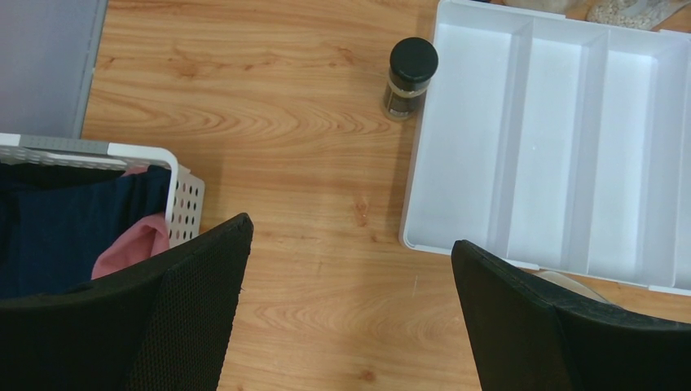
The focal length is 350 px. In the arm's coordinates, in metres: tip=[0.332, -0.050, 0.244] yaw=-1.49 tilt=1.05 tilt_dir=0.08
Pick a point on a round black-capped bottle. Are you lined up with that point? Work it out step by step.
Round black-capped bottle: pixel (413, 60)
Going straight down, the gripper lands at: (351, 254)
Gap right in the picture ≈ 0.049 m
Gap up in the picture ≈ 0.159 m
Picture right, in the arm's axes = (cos(yaw), sin(yaw)) = (cos(-1.49), sin(-1.49)) = (0.081, -0.997)
Picture up, in the arm's axes = (-sin(yaw), cos(yaw)) = (0.997, 0.081)
Move = gap right × picture right + gap up × picture up = 0.049 × (0.081, -0.997) + 0.159 × (0.997, 0.081) = (0.162, -0.036) m
New position = tip + move = (0.332, -0.050) + (0.162, -0.036) = (0.494, -0.086) m
Length of the move = √(0.162² + (-0.036)²) = 0.166 m
Lined up (within 0.02 m)? 0.166 ≥ 0.02, so no
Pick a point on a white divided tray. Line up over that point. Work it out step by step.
White divided tray: pixel (550, 178)
Going straight down, the gripper lands at: (351, 254)
Gap right in the picture ≈ 0.218 m
Gap up in the picture ≈ 0.086 m
Picture right, in the arm's axes = (cos(yaw), sin(yaw)) = (cos(-1.49), sin(-1.49)) = (0.081, -0.997)
Picture up, in the arm's axes = (-sin(yaw), cos(yaw)) = (0.997, 0.081)
Move = gap right × picture right + gap up × picture up = 0.218 × (0.081, -0.997) + 0.086 × (0.997, 0.081) = (0.103, -0.210) m
New position = tip + move = (0.332, -0.050) + (0.103, -0.210) = (0.435, -0.260) m
Length of the move = √(0.103² + (-0.210)²) = 0.234 m
Already lined up (within 0.02 m)? 0.234 ≥ 0.02, so no
